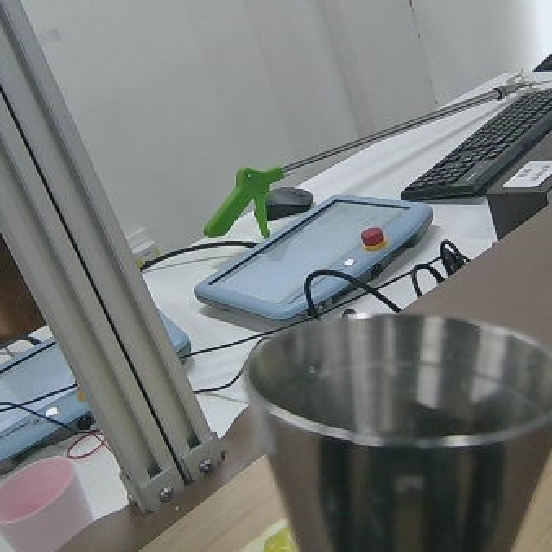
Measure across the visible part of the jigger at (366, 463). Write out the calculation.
Real size ≈ 3.5 cm
Edge pixels: (271, 463), (544, 463)
Size in the image = 544 - 271 = 273 px
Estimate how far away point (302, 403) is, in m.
0.12
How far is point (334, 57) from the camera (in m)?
2.64
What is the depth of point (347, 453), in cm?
8.9
